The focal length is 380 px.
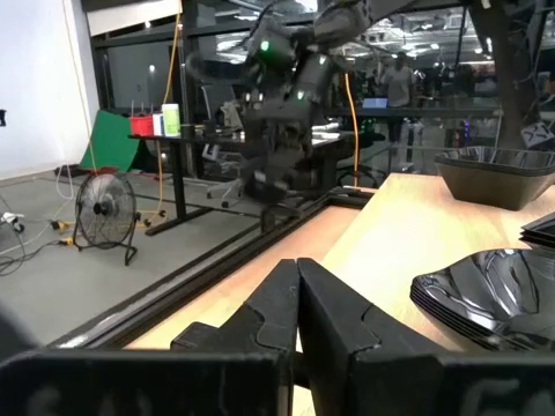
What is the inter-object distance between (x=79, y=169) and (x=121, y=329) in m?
5.299

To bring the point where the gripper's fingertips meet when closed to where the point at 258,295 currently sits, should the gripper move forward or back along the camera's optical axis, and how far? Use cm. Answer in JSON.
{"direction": "back", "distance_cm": 3.1}

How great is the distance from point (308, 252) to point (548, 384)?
0.556m

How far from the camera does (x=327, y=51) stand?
557 mm

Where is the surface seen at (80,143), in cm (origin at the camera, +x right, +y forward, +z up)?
(-264.5, 489.4, 86.1)

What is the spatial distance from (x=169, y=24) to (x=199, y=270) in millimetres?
4499

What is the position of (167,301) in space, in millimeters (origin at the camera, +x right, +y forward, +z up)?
(-130, 432, -109)

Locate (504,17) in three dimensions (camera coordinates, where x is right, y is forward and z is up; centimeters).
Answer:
(33.5, 56.4, 28.1)

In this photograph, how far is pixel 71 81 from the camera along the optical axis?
15.263ft

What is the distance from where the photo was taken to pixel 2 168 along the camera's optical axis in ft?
13.731

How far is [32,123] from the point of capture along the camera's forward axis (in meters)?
4.362

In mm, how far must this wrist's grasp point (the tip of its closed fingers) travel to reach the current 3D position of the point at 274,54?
492

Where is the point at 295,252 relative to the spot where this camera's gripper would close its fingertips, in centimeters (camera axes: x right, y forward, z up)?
(2.2, 47.8, -5.0)

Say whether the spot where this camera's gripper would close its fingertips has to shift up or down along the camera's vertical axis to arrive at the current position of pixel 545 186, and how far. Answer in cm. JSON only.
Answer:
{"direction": "up", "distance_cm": 5.6}

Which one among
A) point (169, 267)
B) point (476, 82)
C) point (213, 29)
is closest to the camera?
point (169, 267)

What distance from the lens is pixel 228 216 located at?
3441 millimetres

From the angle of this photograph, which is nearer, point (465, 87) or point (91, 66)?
point (465, 87)

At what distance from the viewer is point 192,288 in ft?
1.524

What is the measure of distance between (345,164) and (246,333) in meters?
2.489

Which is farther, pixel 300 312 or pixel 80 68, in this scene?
pixel 80 68

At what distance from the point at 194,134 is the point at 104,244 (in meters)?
1.074

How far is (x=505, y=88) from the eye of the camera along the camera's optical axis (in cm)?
60.8

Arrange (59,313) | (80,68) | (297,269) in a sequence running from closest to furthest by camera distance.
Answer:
(297,269) → (59,313) → (80,68)

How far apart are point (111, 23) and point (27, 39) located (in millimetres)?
962

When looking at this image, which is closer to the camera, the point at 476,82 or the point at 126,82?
the point at 476,82

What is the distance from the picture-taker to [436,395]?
1.42 inches

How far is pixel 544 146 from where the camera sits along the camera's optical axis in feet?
2.003
